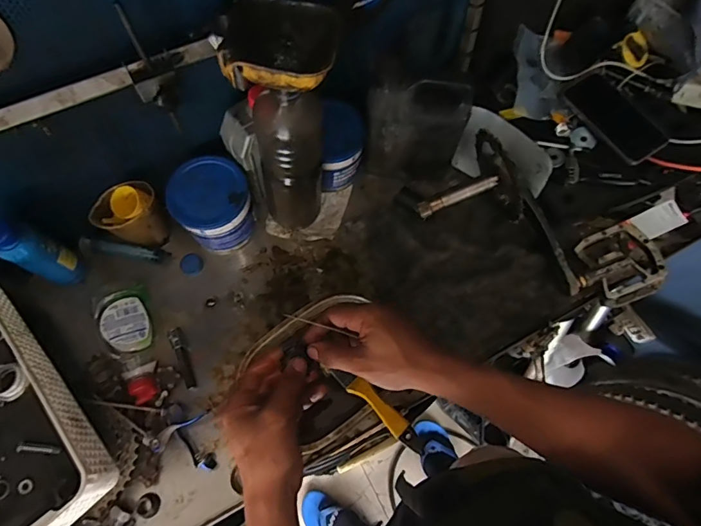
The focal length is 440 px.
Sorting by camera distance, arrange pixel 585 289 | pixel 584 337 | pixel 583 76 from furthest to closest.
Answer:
1. pixel 584 337
2. pixel 583 76
3. pixel 585 289

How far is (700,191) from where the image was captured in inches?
27.09

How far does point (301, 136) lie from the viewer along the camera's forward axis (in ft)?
1.56

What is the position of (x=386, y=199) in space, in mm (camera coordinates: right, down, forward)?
(55, -98, 679)

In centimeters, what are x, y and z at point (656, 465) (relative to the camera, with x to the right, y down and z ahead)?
(24.4, 16.2, 35.0)

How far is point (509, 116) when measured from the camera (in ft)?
2.18

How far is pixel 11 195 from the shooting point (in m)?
0.52

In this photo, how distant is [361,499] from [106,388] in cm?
94.1

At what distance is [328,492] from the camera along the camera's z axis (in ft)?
4.12

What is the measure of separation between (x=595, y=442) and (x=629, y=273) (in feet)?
1.04

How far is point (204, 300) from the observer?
61.8 centimetres

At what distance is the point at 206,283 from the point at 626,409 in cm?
51.5

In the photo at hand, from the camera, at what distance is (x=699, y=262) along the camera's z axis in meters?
0.91

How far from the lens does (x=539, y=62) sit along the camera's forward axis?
652 millimetres

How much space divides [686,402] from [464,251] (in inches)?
25.14

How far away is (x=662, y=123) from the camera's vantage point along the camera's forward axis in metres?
0.66

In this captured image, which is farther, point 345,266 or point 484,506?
point 345,266

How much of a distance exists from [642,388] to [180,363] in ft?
3.02

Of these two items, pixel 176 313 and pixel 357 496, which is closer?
pixel 176 313

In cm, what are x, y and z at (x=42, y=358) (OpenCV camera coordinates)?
(-35.7, 11.1, 50.8)

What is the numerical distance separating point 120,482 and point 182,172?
38.2cm

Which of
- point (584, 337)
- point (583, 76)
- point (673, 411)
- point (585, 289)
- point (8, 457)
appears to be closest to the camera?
point (8, 457)

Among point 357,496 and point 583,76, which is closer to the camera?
point 583,76
